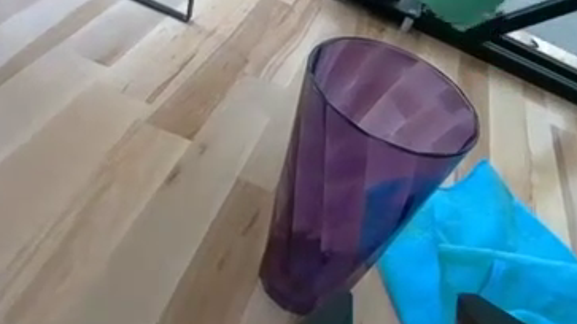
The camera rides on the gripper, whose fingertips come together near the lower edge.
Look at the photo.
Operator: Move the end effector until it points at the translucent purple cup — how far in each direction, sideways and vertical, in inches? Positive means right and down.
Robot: [-0.8, -0.2]
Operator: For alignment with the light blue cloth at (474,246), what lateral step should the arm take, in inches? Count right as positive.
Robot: +3.1
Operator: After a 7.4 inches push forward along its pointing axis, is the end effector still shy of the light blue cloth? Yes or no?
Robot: Yes
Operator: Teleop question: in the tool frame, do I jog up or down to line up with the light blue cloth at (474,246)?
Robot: down
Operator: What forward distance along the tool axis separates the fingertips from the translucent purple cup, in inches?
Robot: 5.3
